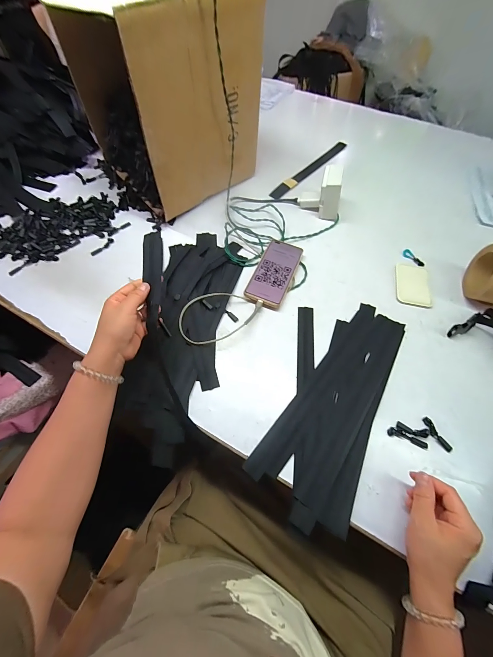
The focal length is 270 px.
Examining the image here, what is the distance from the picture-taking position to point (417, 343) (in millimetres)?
495

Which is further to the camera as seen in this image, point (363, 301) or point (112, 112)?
point (112, 112)

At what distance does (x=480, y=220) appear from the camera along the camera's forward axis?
2.136 ft

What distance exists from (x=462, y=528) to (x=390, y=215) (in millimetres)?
646

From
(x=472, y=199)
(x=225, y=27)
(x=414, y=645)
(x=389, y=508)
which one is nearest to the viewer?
(x=414, y=645)

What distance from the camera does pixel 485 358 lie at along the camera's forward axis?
48.1 cm

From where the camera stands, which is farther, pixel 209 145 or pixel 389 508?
pixel 209 145

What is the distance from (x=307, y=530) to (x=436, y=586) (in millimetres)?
139

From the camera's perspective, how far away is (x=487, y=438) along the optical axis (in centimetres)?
41.6

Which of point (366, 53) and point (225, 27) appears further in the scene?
point (366, 53)

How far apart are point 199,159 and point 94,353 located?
0.475 metres

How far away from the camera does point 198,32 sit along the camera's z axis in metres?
0.442

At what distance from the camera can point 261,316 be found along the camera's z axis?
1.711 ft

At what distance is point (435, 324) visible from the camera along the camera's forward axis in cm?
51.4

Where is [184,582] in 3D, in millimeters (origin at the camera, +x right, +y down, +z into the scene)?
(-78, 317, 340)

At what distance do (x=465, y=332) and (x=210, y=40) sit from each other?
672 millimetres

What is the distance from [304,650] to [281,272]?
1.755ft

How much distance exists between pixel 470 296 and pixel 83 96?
2.927 feet

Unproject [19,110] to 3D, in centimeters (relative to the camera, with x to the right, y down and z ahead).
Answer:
(-55.8, -53.6, 67.0)

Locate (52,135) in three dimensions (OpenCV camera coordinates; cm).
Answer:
(-48.9, -48.9, 68.8)

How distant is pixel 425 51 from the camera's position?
1.383m

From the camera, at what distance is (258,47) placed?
0.519 m

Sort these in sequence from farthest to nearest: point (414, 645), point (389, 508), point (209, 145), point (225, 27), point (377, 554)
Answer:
point (209, 145) → point (225, 27) → point (377, 554) → point (389, 508) → point (414, 645)
